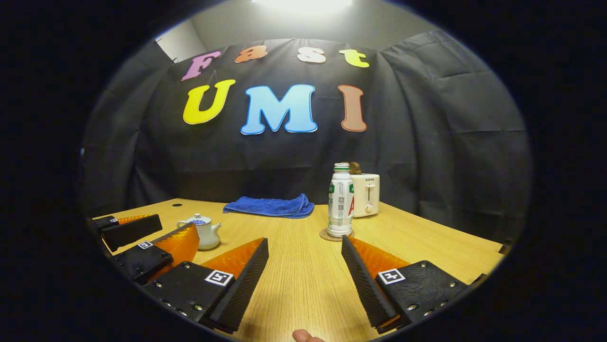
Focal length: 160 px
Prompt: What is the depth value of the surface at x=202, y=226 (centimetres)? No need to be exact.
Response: 23 cm.

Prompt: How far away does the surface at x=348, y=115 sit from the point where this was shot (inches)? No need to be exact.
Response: Roughly 27 in from the viewpoint.

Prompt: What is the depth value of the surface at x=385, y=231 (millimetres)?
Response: Depth: 341 mm.

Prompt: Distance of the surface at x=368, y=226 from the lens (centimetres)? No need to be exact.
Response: Close to 39 cm.

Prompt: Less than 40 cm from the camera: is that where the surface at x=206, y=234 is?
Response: Yes.

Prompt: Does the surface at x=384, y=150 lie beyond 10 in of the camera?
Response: Yes.

